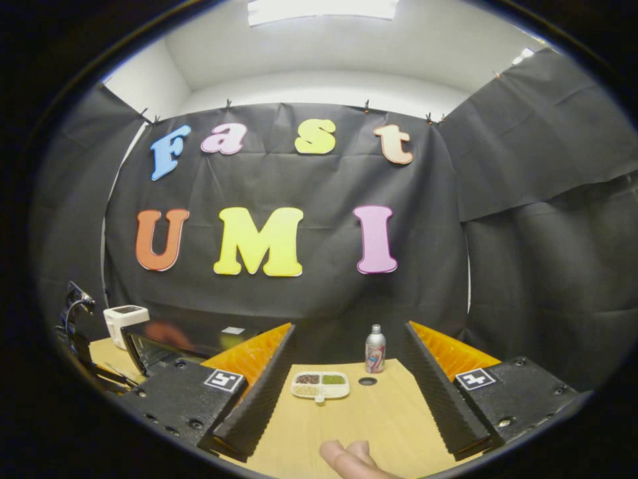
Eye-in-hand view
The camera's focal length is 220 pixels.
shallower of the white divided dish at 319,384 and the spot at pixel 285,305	white divided dish at 319,384
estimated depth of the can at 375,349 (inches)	22.2
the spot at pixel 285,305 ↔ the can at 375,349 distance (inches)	15.0
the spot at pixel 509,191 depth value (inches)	21.6
